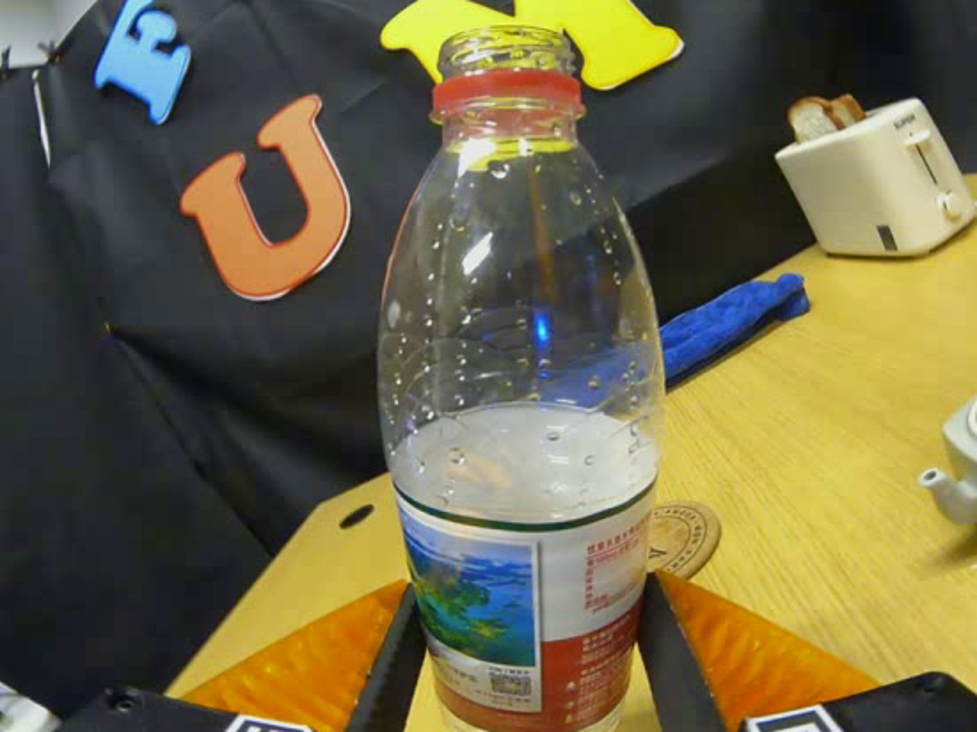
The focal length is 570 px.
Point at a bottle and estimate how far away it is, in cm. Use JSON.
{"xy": [517, 409], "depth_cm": 10.5}
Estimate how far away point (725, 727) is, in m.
0.07
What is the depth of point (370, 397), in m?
0.77
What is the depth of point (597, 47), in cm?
59.4
